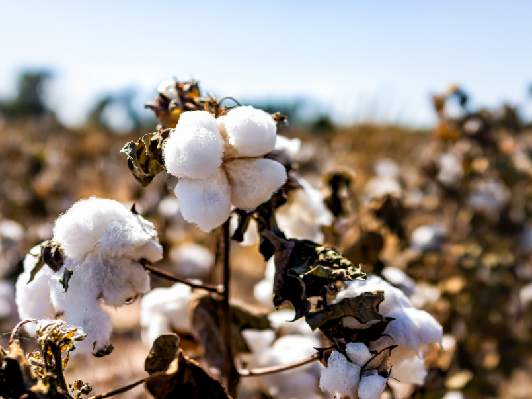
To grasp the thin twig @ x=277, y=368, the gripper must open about 0.3 cm.
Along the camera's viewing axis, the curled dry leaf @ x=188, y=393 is 29.0 cm out.
